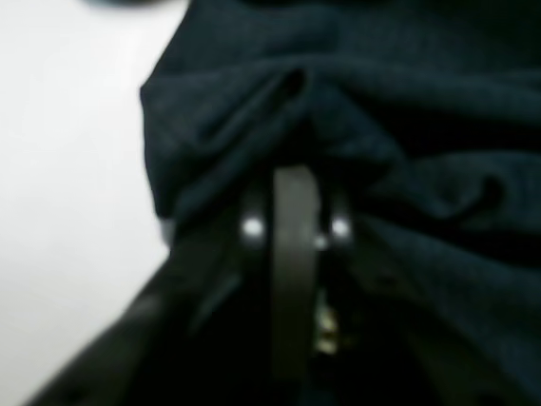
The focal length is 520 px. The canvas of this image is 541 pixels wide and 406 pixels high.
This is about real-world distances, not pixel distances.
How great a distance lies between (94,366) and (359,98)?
0.07 meters

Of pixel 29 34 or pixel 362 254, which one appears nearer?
pixel 362 254

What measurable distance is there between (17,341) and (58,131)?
0.05 meters

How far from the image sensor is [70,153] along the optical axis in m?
0.12

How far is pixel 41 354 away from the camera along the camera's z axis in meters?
0.10

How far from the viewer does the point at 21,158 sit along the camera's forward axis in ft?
0.38

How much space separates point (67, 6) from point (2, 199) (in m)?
0.05

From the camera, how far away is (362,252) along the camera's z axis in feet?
0.30

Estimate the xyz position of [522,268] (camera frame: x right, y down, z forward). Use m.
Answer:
(0.055, 0.014, 0.110)

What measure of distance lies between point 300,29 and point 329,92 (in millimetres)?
20

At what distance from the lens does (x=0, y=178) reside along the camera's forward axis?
0.11 metres

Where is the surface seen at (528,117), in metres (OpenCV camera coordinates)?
(0.055, -0.018, 0.110)

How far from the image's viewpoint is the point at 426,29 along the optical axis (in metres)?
0.12

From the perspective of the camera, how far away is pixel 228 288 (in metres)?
0.08

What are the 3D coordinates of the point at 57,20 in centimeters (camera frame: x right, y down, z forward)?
(-4.9, -4.2, 12.3)

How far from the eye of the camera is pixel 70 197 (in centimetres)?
11.3

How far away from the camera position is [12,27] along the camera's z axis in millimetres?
122

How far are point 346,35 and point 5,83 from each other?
7.8 centimetres

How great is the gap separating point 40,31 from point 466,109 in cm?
9.7
